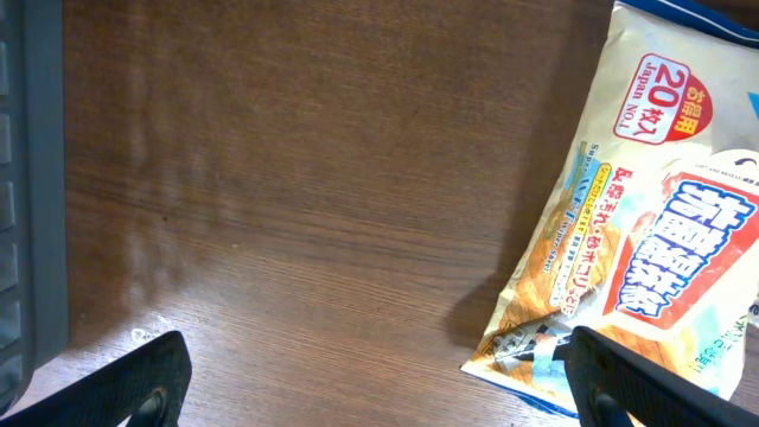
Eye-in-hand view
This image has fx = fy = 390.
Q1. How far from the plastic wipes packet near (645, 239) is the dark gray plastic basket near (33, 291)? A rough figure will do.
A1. 14 inches.

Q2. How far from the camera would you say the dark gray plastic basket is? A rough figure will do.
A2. 10 inches.

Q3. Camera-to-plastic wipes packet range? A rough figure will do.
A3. 7 inches.

